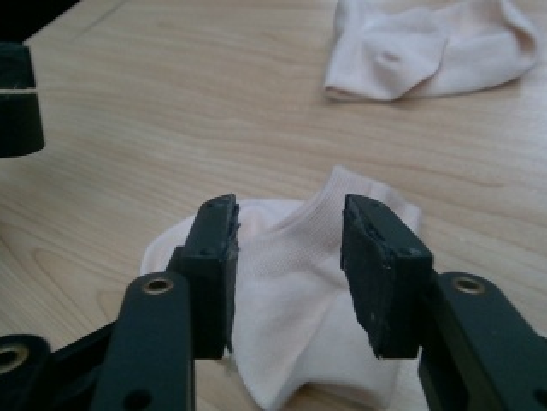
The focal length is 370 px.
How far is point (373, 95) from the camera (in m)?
0.214
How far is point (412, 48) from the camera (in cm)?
21.0
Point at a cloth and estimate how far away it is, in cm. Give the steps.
Pixel: (299, 338)
Opposite edges: (321, 382), (331, 171)
Size in the image = √((331 − 321)² + (382 − 171)²) = 211 px
Physical size ≈ 7.9 cm
Depth = focal length × physical size ÷ size in the image = 370 × 7.9 ÷ 211 = 13.9 cm
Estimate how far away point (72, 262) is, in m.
0.197
